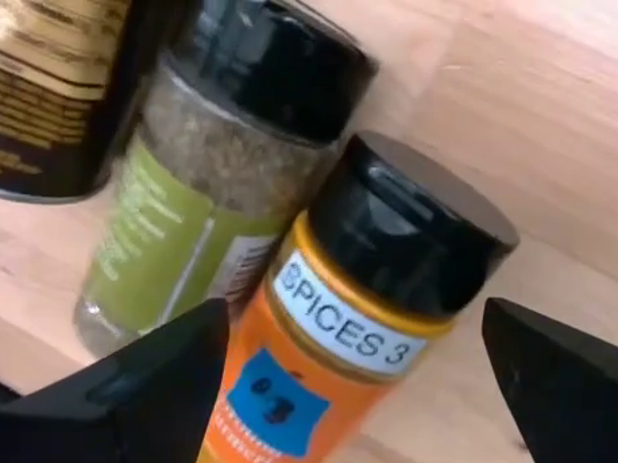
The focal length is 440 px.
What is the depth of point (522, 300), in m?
0.132
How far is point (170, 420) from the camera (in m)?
0.074
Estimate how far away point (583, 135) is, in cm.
11.2
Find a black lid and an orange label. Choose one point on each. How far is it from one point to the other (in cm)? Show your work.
Black lid: pixel (270, 61), depth ≈ 8.6 cm
Orange label: pixel (290, 406), depth ≈ 10.9 cm
Gap in the image plane ≈ 7.6 cm
Depth gap = 10.9 − 8.6 = 2.3 cm
Distance = √(gap in the image plane² + depth gap²) = √(7.6² + 2.3²) = 7.9 cm
